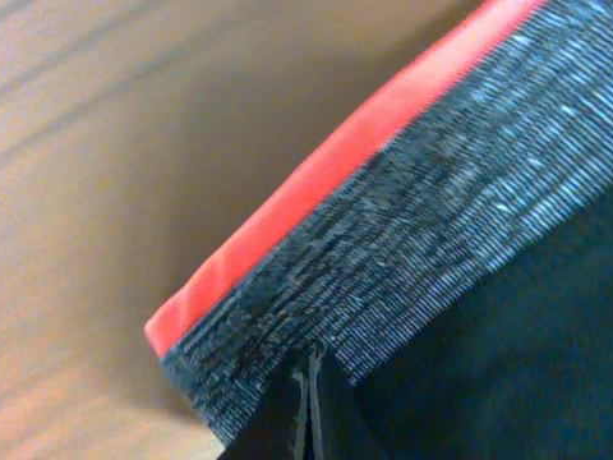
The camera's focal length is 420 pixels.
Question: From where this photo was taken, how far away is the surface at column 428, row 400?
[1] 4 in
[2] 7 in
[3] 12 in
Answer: 1

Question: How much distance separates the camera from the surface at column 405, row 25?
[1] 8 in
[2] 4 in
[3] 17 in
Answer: 2

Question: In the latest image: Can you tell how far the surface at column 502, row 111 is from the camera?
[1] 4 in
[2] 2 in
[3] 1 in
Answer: 1

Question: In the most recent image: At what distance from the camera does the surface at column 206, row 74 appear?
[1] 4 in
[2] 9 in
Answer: 1

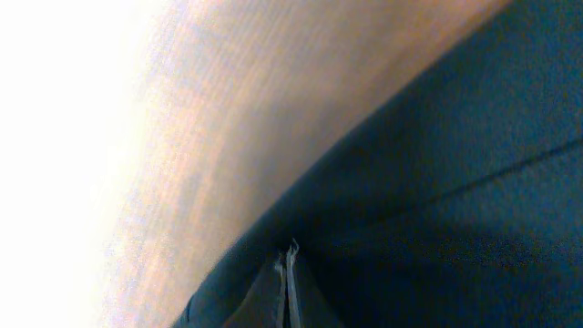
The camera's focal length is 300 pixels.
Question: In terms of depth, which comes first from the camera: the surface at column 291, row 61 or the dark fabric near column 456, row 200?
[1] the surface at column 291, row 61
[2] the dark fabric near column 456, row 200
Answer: 2

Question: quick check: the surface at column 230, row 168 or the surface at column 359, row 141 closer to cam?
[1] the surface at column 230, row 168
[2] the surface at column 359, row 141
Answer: 2

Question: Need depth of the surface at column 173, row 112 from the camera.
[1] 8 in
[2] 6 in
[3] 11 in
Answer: 2

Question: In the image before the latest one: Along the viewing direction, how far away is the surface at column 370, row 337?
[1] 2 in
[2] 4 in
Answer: 2

